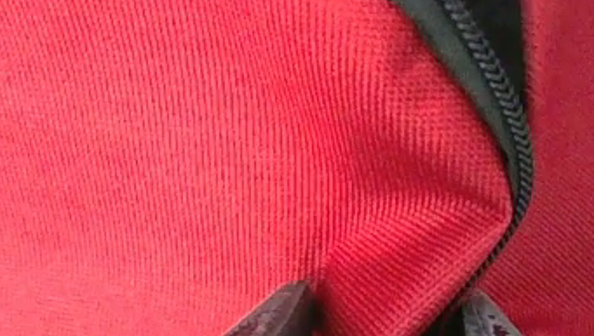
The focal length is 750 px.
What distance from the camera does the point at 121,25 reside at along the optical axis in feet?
0.47

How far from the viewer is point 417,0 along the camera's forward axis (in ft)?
0.38

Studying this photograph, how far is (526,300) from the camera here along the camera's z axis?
137 millimetres

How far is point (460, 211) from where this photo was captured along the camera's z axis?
4.90 inches

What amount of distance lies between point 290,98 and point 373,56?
2.0 cm

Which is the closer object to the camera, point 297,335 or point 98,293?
point 297,335

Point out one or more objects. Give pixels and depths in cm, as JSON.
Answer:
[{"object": "student bag", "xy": [27, 54], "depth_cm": 15.4}, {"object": "black zipper", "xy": [446, 2], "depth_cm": 11.5}]

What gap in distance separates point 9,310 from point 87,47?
0.232 ft

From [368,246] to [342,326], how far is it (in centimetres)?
1.6

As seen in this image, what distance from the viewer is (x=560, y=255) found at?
0.14m

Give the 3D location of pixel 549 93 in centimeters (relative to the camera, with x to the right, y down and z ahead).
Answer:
(4.6, -1.4, 13.3)

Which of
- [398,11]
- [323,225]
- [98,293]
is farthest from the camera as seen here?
[98,293]

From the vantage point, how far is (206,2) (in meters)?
0.14

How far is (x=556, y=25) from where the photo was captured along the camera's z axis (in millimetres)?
134

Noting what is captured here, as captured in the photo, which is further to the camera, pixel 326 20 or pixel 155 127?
pixel 155 127

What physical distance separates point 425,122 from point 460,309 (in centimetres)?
3.3

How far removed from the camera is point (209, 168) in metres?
0.15

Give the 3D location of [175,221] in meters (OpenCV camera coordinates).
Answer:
(-0.024, 0.011, 0.156)
